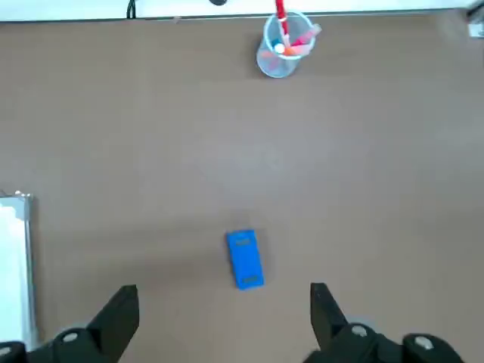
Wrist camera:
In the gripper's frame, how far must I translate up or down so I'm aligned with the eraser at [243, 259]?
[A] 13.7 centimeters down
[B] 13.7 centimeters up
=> A
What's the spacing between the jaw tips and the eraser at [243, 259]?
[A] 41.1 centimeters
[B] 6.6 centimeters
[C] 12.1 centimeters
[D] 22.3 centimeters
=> A
